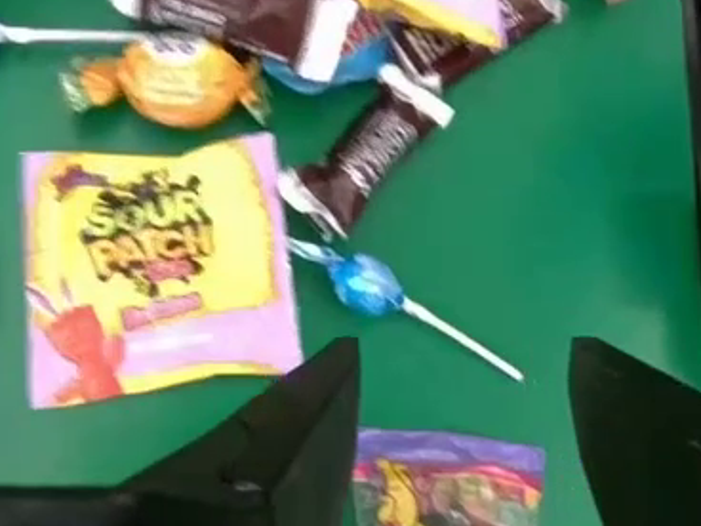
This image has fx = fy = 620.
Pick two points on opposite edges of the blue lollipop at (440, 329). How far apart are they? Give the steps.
Actual size ≈ 9.9 cm
Edges: (291, 240), (523, 379)
Size in the image = √((523 - 291)² + (379 - 240)²) = 270 px
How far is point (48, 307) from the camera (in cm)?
18.7
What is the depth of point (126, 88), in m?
0.19
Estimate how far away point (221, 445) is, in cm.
6.7
